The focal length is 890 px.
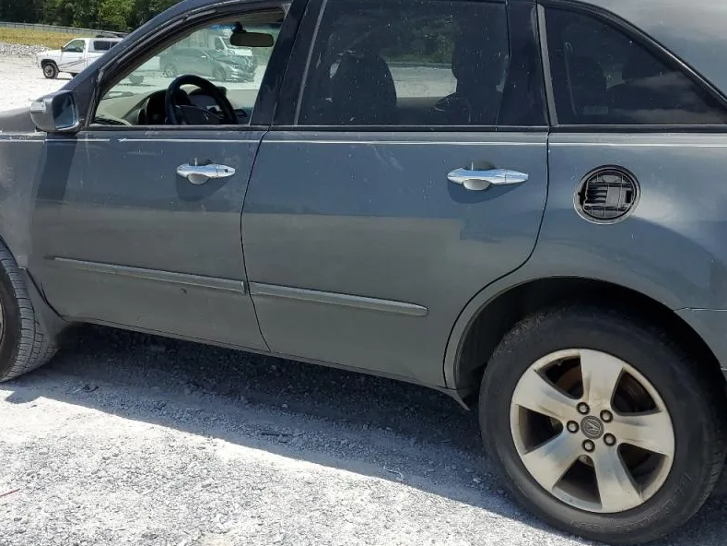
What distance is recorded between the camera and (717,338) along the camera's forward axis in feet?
8.59

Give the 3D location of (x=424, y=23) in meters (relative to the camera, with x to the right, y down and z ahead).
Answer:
(0.23, -0.94, 3.30)

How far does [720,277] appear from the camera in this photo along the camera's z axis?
2.58 meters

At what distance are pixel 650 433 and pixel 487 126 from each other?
45.3 inches

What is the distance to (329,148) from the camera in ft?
11.0

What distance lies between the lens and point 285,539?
10.2ft

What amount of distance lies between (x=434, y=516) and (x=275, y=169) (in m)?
1.41

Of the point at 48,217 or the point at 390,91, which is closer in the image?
the point at 390,91

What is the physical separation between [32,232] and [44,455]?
3.33 feet

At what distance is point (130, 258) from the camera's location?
387 cm

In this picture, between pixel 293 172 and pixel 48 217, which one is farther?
pixel 48 217

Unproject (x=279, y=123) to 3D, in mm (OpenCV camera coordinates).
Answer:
(-327, -589, 3499)

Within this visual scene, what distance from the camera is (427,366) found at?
3257 millimetres

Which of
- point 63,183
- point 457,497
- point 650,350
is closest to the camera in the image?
point 650,350

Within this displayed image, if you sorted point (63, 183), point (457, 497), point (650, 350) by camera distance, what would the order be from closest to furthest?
point (650, 350)
point (457, 497)
point (63, 183)

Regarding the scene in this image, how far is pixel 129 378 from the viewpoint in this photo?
4586mm

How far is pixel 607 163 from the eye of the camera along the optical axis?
109 inches

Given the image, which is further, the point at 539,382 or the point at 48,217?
the point at 48,217

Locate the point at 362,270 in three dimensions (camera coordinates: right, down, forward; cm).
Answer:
(0, -1, 325)

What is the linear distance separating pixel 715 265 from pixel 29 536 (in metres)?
2.43

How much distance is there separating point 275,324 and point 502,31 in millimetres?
1432

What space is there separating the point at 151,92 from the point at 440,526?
2370mm

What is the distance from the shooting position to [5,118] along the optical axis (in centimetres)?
440
